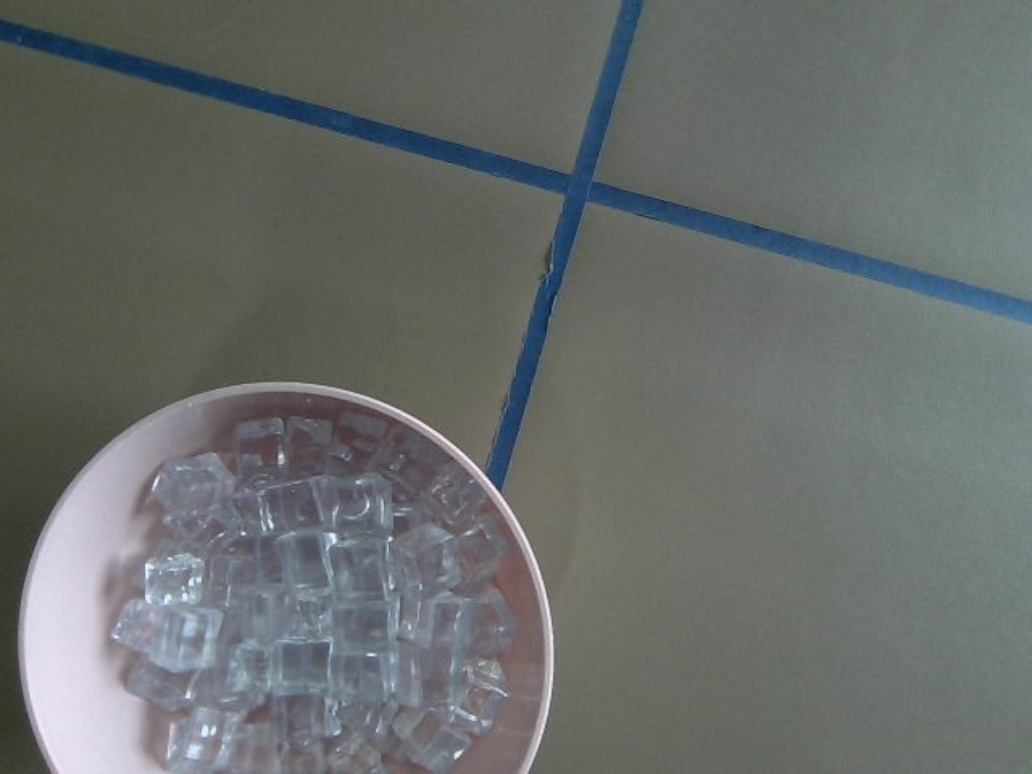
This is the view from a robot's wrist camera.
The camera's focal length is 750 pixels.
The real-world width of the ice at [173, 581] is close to 0.02 metres.
